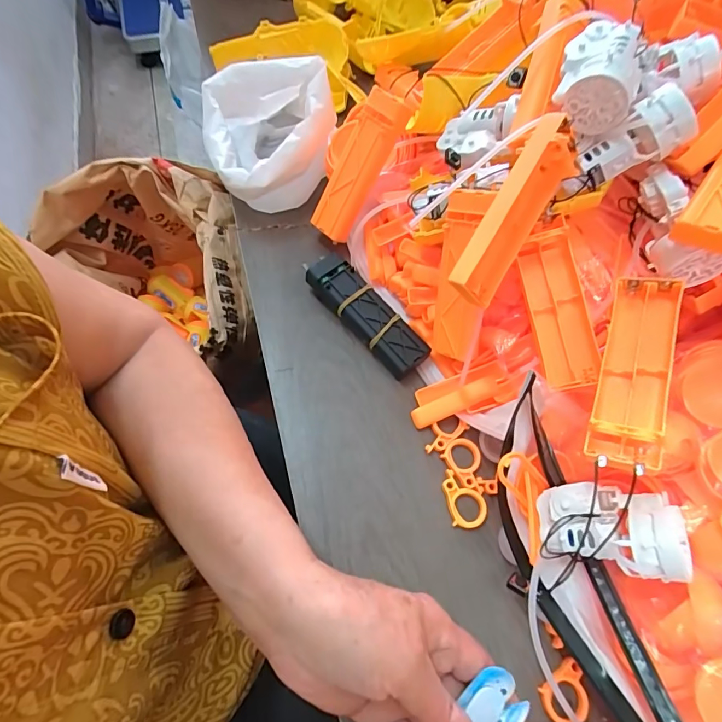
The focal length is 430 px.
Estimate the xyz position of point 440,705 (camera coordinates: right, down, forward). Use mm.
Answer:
(36, 156, 197)

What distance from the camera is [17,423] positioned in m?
0.165

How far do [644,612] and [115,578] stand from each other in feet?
0.853

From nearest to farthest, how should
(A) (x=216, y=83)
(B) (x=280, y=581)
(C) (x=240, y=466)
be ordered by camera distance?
(B) (x=280, y=581), (C) (x=240, y=466), (A) (x=216, y=83)

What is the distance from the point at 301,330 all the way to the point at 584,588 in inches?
9.74

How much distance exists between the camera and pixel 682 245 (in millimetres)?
238

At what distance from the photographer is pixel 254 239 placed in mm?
370

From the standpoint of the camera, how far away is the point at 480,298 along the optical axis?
0.259m

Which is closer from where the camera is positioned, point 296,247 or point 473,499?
point 473,499

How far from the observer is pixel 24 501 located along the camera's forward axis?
16.3 centimetres

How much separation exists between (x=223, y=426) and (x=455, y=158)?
22.7 centimetres

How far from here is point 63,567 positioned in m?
0.175

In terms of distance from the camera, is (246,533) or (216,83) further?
(216,83)

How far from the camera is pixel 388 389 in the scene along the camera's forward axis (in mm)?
320

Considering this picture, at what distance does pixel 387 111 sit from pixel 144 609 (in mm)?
338

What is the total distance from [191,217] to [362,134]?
1.316 ft

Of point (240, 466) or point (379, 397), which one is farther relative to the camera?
point (379, 397)

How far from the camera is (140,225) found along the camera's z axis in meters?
0.848

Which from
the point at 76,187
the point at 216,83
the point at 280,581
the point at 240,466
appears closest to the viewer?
the point at 280,581

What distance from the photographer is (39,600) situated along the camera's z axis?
6.54 inches

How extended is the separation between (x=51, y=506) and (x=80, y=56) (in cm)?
162.7

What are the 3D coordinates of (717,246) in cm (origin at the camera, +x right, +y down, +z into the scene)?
(18.0, -5.8, 21.9)

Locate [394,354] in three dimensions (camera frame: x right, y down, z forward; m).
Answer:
(0.024, -0.005, 0.312)
